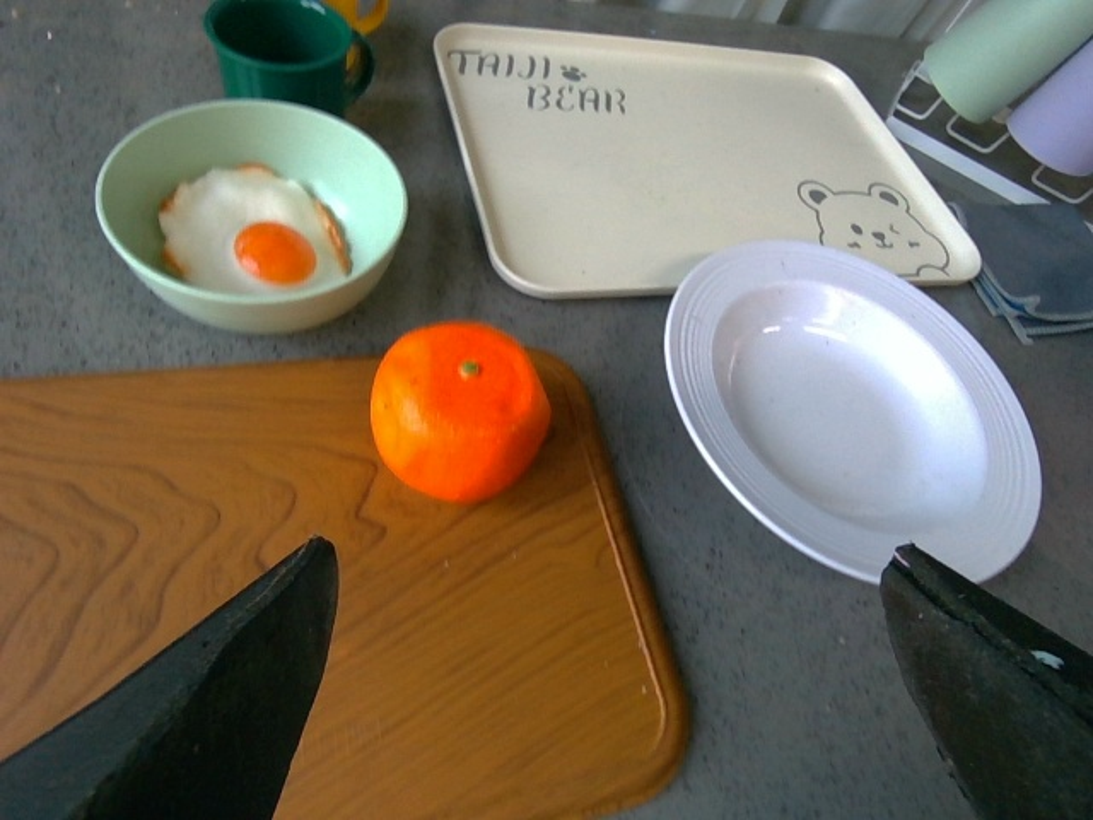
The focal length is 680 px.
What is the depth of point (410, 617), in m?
0.261
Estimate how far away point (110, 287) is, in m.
0.320
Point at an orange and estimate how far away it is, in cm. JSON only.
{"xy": [461, 409], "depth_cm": 25.1}
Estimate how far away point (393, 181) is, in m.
0.326
